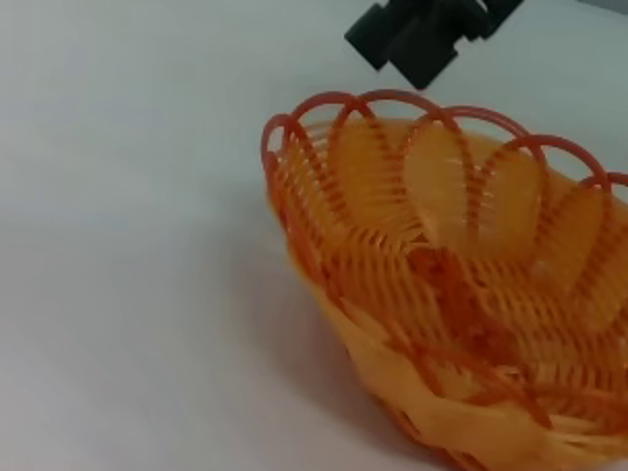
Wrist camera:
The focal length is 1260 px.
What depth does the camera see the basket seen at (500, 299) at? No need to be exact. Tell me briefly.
The camera is separated from the basket seen at (500, 299) by 0.39 meters.

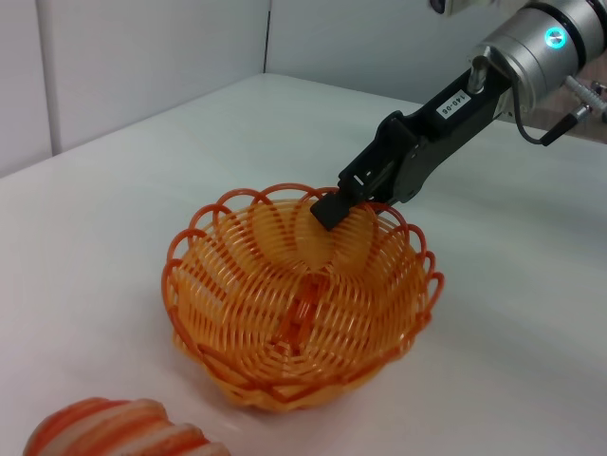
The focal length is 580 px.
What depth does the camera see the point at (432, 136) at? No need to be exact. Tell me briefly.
The camera is separated from the point at (432, 136) by 0.32 meters.

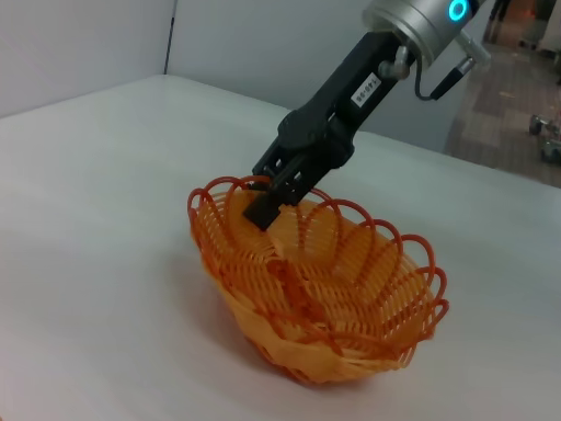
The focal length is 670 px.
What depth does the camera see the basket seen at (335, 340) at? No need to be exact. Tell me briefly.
The camera is separated from the basket seen at (335, 340) by 0.30 meters.

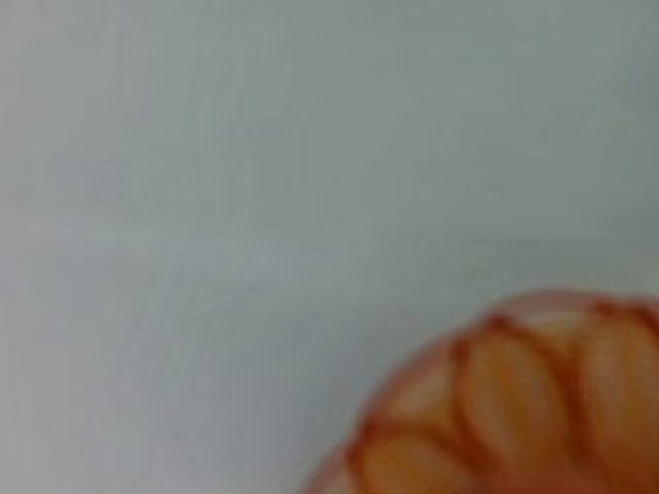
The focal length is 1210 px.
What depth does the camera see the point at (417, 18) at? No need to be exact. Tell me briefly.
The camera is separated from the point at (417, 18) by 0.37 meters.

